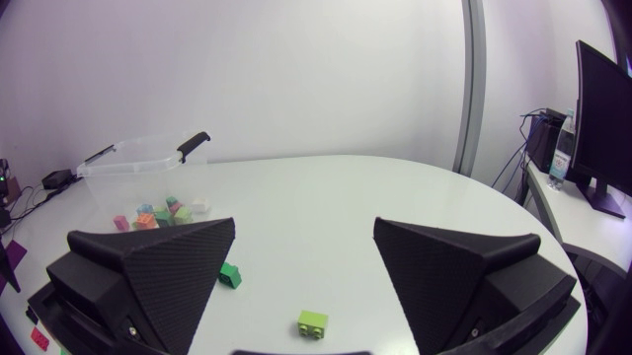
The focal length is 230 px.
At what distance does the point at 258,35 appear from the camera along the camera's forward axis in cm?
60.2

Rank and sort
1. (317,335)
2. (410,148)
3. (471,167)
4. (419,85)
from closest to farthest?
(317,335)
(471,167)
(419,85)
(410,148)

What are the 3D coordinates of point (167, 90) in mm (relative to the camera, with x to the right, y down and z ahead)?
(-479, -261, 632)

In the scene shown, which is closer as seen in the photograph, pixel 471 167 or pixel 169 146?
pixel 169 146

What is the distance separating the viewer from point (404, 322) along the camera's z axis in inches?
8.46

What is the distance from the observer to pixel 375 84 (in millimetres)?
706

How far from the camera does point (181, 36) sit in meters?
0.56

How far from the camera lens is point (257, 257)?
34.5 cm

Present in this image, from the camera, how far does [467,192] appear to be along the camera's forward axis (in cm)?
48.3

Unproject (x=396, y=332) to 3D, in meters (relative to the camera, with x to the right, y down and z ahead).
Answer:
(0.110, 0.205, 0.203)

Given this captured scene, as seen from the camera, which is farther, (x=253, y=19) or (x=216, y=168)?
(x=216, y=168)

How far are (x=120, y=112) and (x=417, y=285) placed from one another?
0.98m

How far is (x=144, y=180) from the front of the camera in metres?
0.29

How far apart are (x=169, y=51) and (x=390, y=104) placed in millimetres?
790

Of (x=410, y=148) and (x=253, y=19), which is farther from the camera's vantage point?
(x=410, y=148)

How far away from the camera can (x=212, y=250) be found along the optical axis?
78 millimetres

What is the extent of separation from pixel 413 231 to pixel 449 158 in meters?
0.98

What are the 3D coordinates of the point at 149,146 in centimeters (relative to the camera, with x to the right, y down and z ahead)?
(-37.4, -4.7, 43.8)

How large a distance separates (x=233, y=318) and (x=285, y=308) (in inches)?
2.84

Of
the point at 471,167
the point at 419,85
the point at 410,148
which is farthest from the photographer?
the point at 410,148

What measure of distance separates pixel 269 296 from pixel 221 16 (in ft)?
2.45

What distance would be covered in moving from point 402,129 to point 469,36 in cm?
42.9

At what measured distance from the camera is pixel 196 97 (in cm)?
65.9
